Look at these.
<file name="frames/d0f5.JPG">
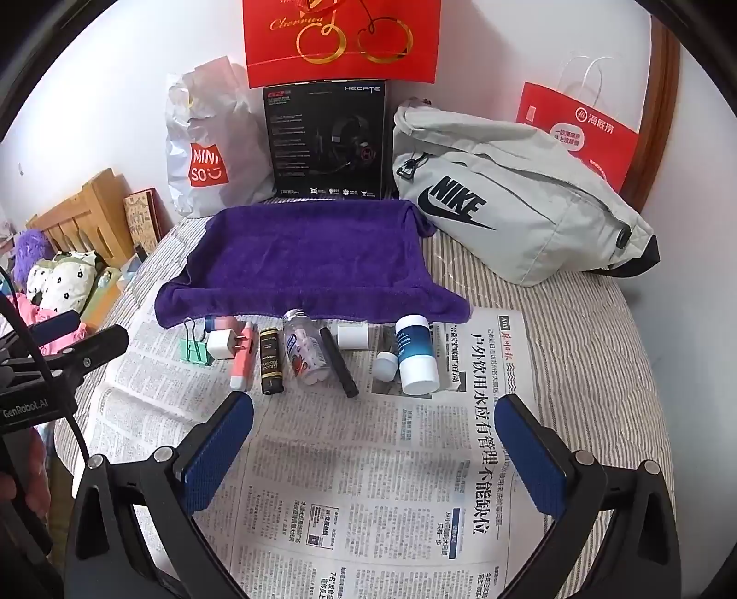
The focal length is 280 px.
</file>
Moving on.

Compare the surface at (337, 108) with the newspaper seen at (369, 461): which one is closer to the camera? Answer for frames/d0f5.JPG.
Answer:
the newspaper seen at (369, 461)
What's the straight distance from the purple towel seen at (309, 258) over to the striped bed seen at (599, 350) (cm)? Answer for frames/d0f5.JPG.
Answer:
around 43 centimeters
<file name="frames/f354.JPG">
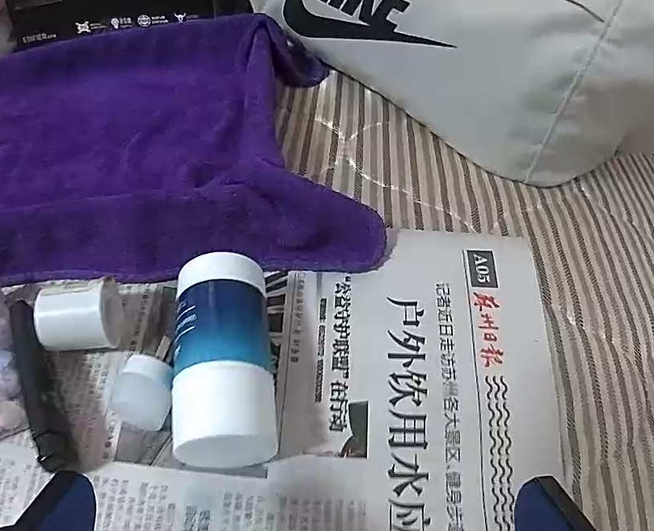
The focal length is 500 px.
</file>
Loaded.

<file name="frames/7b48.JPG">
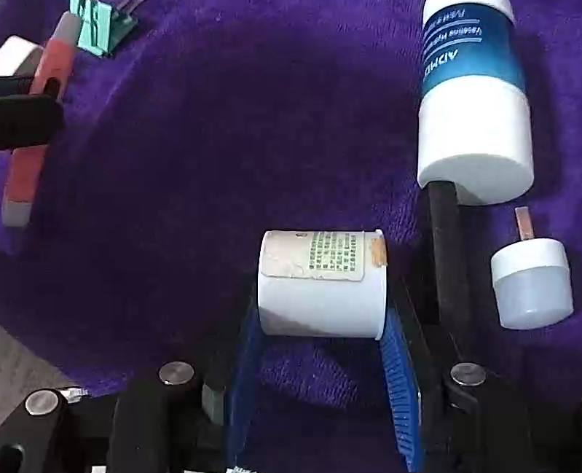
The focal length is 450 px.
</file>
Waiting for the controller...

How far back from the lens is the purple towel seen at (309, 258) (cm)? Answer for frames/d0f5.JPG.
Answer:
around 39 centimeters
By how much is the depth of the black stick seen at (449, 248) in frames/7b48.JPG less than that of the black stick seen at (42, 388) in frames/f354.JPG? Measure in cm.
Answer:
5 centimeters
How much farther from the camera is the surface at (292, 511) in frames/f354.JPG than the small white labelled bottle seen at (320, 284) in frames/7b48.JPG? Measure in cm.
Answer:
5 centimeters
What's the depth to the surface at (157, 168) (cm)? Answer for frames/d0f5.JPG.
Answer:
around 56 centimeters
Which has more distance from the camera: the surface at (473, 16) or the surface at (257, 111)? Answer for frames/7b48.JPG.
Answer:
the surface at (257, 111)
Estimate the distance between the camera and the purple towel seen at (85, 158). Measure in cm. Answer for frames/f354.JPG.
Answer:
around 28 centimeters
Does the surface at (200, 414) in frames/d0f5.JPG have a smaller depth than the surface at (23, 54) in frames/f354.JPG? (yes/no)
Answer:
yes
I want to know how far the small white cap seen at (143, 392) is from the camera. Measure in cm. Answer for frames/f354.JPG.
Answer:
around 17 centimeters
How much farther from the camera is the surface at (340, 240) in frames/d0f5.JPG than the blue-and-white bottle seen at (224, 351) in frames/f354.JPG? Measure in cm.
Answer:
26 centimeters
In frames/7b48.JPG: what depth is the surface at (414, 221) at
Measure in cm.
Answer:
around 14 centimeters
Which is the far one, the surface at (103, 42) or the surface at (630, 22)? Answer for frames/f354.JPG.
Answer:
the surface at (103, 42)
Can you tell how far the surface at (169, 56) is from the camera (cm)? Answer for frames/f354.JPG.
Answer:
around 34 centimeters
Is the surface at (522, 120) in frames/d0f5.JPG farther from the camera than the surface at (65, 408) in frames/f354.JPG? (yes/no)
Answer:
yes
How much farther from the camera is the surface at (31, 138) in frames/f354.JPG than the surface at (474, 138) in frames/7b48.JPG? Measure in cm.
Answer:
18 centimeters
